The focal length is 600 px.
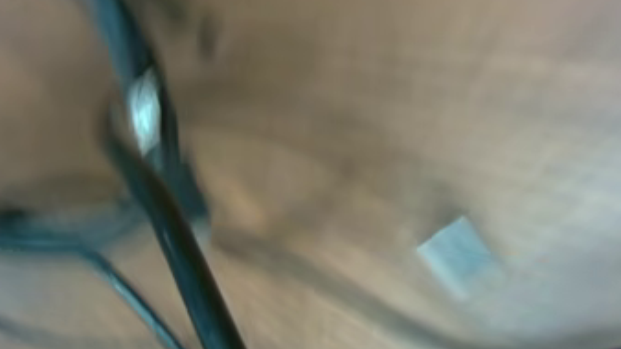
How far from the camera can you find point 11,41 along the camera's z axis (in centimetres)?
42.4

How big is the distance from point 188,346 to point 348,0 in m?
0.187

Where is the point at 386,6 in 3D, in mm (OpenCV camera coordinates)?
(34, -74, 272)

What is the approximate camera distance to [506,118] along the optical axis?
236 mm

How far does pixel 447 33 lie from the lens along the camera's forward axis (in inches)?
10.04

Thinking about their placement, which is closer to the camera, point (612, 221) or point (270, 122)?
point (612, 221)

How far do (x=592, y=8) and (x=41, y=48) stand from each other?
33.6cm

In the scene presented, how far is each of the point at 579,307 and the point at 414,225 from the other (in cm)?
7.1

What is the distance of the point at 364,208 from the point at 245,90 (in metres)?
0.092

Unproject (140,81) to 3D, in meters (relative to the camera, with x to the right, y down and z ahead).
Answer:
(-0.059, -0.032, 0.210)

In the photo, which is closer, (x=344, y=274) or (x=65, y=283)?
(x=344, y=274)

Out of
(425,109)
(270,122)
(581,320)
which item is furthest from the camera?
(270,122)

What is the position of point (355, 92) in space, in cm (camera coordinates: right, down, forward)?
(2.0, -3.6, 27.3)

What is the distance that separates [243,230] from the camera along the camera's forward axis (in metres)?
0.293

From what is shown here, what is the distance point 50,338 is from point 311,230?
195mm

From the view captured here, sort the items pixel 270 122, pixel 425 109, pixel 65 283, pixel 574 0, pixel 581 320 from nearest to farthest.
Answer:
1. pixel 581 320
2. pixel 574 0
3. pixel 425 109
4. pixel 270 122
5. pixel 65 283

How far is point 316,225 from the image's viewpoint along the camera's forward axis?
272mm

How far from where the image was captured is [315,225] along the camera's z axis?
0.896 feet

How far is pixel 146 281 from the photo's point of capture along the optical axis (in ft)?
1.058

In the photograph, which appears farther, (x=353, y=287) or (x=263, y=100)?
(x=263, y=100)

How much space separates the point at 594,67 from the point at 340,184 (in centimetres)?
11.1

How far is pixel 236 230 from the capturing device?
0.971 feet

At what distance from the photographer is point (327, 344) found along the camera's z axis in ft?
0.853
